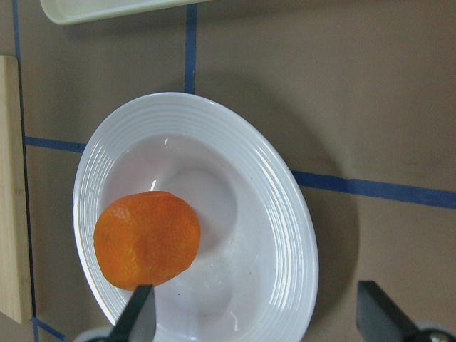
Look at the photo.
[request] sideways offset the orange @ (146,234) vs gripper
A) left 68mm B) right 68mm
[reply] A
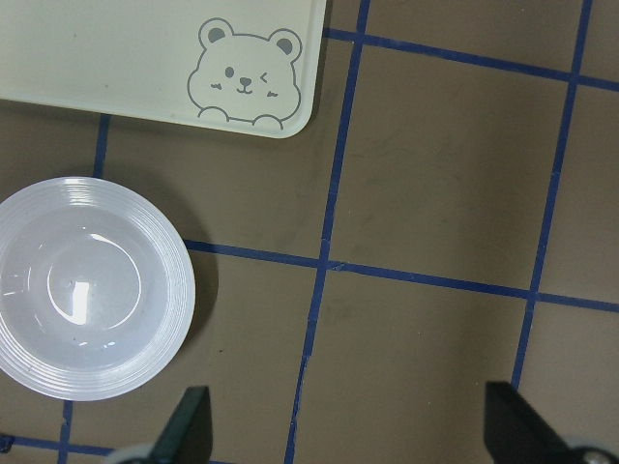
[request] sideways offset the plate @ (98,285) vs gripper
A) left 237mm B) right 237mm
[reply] A
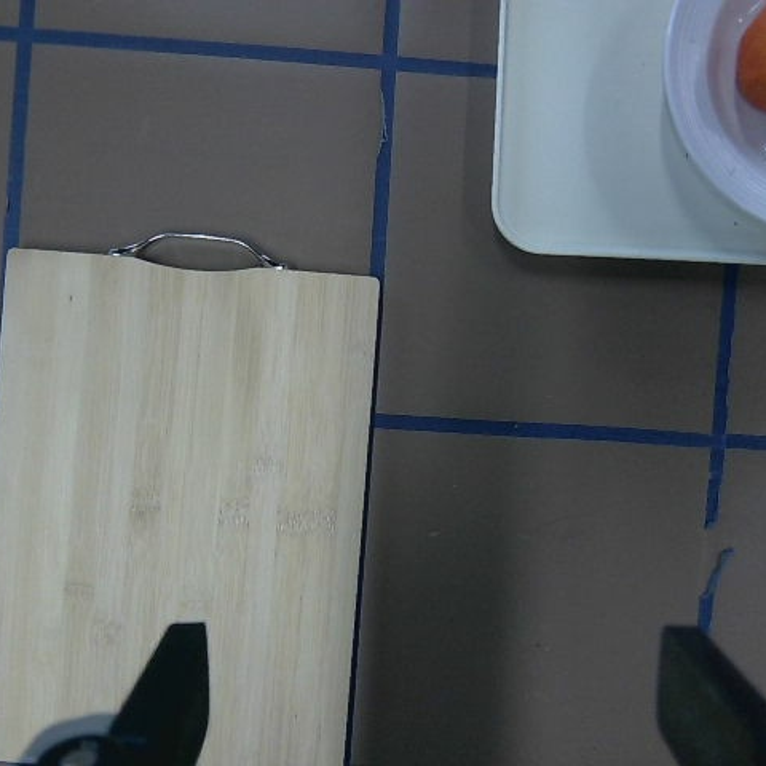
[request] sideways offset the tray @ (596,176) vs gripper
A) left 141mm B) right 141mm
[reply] B
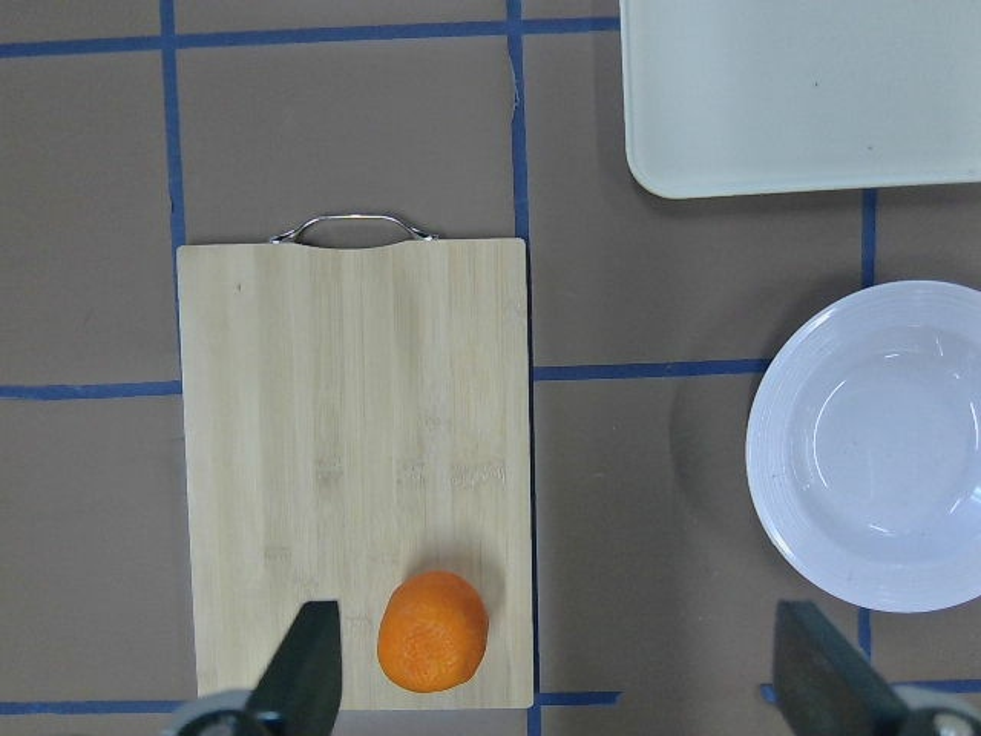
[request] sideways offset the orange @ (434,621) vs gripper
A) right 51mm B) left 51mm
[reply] B
